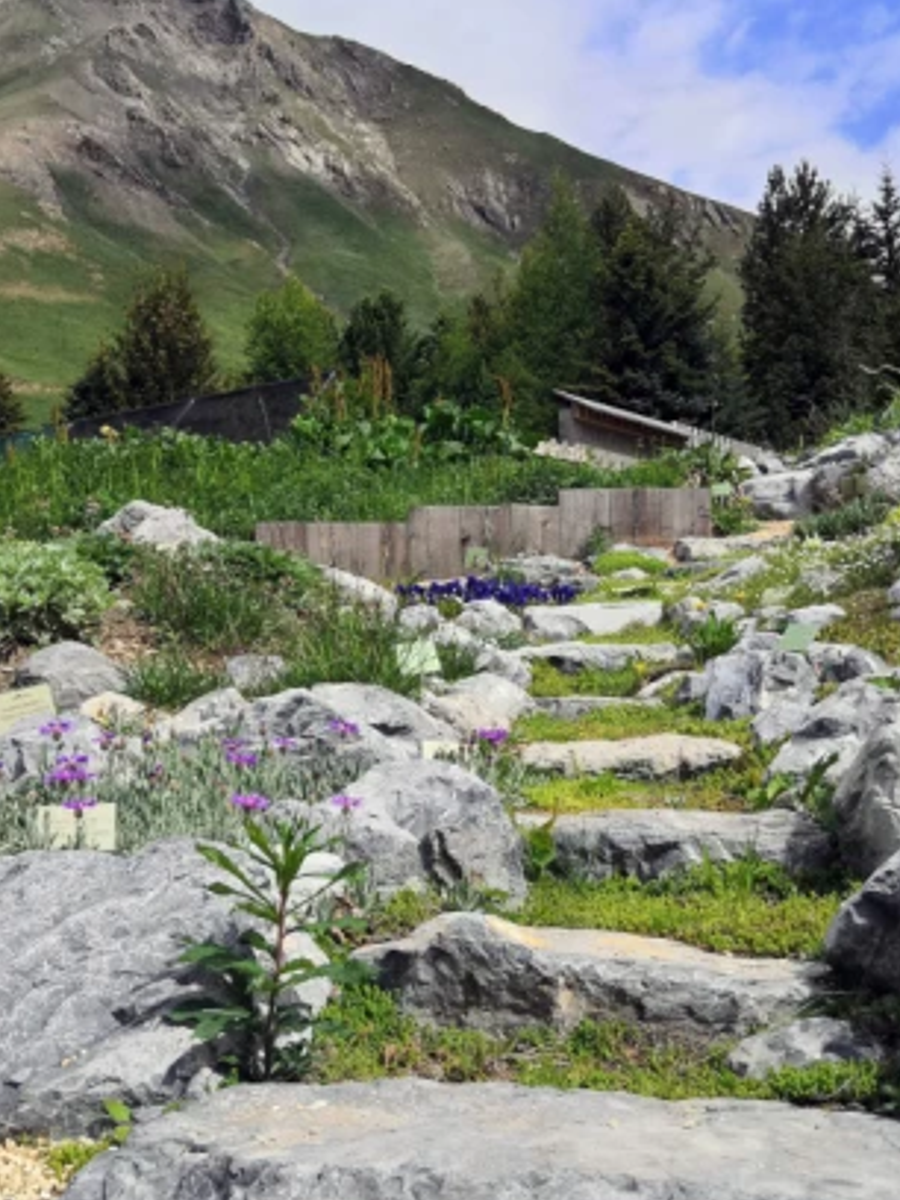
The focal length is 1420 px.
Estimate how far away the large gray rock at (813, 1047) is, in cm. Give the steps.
Edges: (728, 1064), (876, 1041)
True size ≈ 34.6 cm
Apparent size = √((876 − 728)² + (1064 − 1041)²) = 150 px
Depth = focal length × true size / apparent size = 1420 × 34.6 / 150 = 327.5 cm
